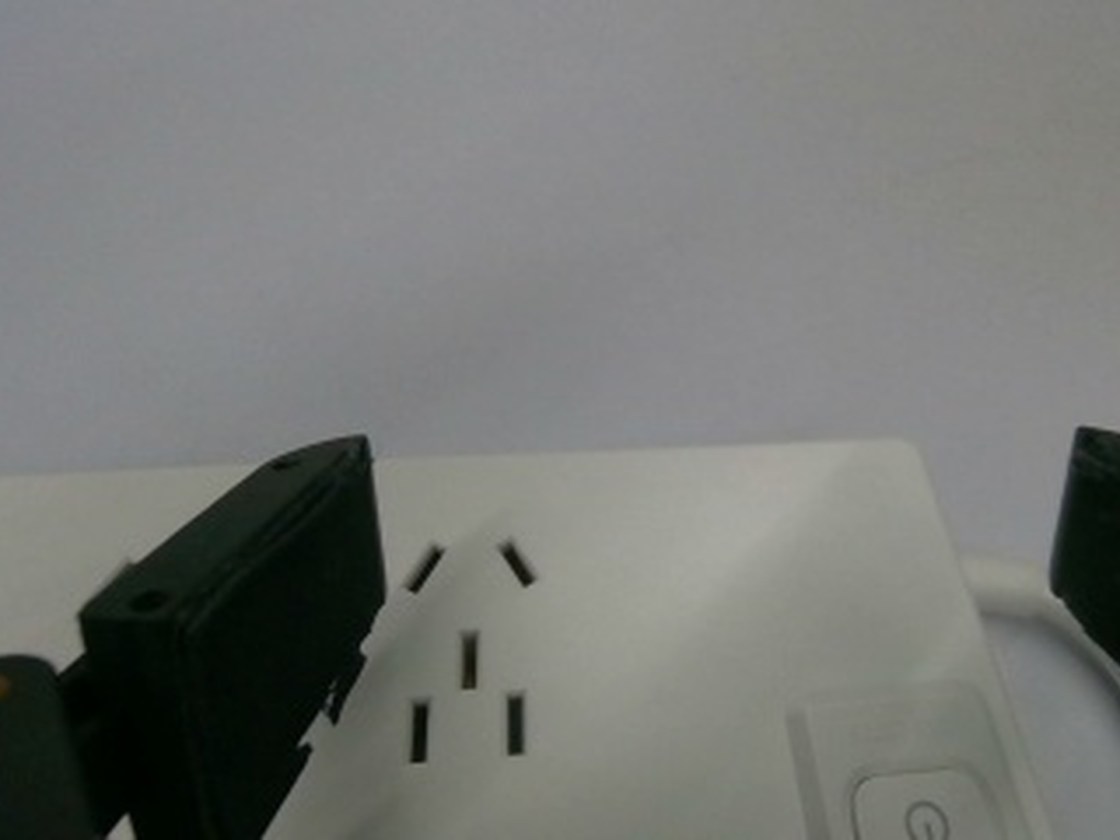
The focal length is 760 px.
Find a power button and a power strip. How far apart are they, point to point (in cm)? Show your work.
Power button: at (911, 806), depth ≈ 9.9 cm
Power strip: at (680, 659), depth ≈ 10.9 cm
Gap across the image ≈ 3.4 cm
Depth gap = 10.9 - 9.9 = 1.0 cm
Distance = √(gap across the image² + depth gap²) = √(3.4² + 1.0²) = 3.5 cm
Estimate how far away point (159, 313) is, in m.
0.17
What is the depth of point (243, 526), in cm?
7.0
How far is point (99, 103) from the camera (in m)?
0.21
